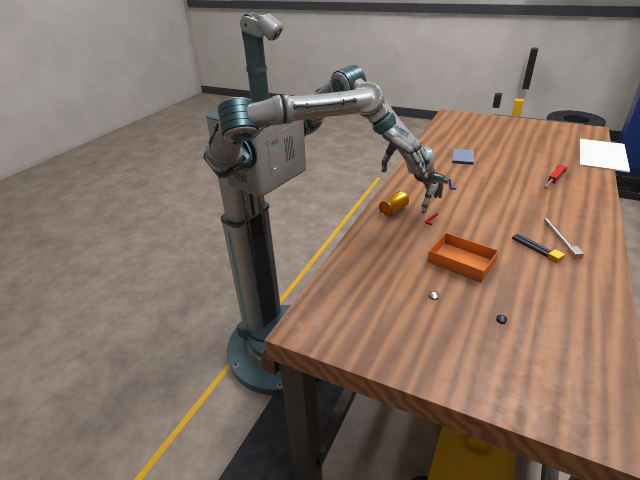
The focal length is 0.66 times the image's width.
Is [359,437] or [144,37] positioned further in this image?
[144,37]

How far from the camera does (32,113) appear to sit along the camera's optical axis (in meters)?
4.01

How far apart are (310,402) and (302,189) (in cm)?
245.7

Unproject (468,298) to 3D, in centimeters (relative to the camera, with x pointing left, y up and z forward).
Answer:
(-40.9, -16.1, 118.3)

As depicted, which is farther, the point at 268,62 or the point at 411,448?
the point at 268,62

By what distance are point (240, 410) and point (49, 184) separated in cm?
304.6

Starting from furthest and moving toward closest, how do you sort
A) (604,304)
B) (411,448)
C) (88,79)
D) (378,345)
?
(88,79), (411,448), (604,304), (378,345)

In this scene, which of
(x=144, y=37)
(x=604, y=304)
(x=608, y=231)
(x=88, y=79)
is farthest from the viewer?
(x=144, y=37)

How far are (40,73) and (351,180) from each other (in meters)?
3.07

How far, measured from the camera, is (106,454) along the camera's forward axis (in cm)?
174.1

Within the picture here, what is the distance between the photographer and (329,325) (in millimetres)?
1121

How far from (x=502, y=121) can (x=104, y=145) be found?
392.0 centimetres

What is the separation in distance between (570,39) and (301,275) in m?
3.29

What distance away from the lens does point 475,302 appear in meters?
1.17

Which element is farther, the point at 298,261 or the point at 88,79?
the point at 88,79

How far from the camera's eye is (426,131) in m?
2.20

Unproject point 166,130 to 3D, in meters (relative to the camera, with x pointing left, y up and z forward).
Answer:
(1.708, 1.218, 4.778)

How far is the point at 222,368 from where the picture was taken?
6.794ft

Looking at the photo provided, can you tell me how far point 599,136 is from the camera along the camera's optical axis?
205.8cm

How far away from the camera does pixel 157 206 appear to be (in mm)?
3387

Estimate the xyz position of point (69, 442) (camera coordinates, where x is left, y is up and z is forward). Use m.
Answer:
(1.044, -0.844, 1.789)

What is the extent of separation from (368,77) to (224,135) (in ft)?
13.56

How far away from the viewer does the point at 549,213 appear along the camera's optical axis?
1520mm
